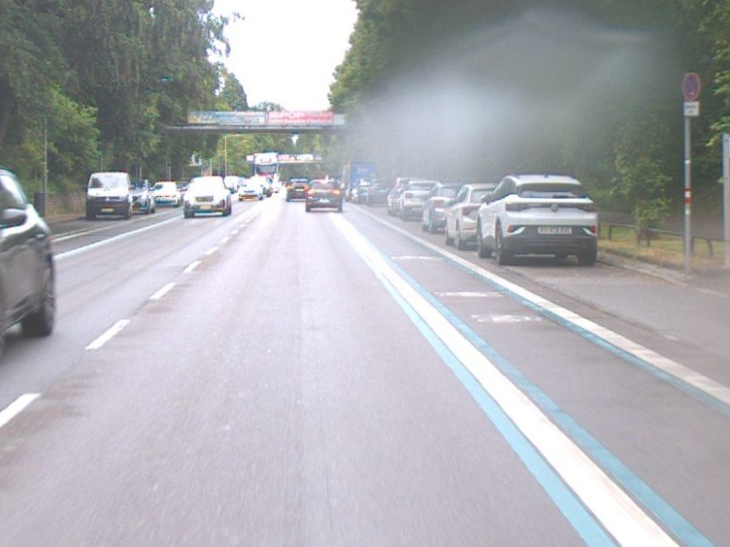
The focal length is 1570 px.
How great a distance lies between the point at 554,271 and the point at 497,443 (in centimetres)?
1770

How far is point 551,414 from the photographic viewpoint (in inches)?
404

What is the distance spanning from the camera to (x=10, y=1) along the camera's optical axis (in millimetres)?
55080

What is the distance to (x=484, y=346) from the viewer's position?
1475 cm

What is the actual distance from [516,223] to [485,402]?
18.2 metres

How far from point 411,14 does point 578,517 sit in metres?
42.7

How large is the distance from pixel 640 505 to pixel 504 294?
1361 centimetres

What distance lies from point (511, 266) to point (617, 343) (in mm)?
13316

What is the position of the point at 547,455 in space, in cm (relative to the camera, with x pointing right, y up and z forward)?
(102, -96, 882)

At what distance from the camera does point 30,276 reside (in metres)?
14.4

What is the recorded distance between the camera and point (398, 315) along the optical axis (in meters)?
17.9

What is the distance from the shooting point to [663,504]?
7.62 meters

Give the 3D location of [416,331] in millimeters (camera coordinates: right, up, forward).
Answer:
(525, -556, 15987)

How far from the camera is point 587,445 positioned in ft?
30.3

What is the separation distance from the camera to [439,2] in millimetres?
44328

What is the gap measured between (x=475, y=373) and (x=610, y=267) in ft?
52.8

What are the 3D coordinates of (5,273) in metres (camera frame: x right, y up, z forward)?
(-3.02, 0.00, 13.18)

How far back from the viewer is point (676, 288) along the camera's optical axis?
902 inches
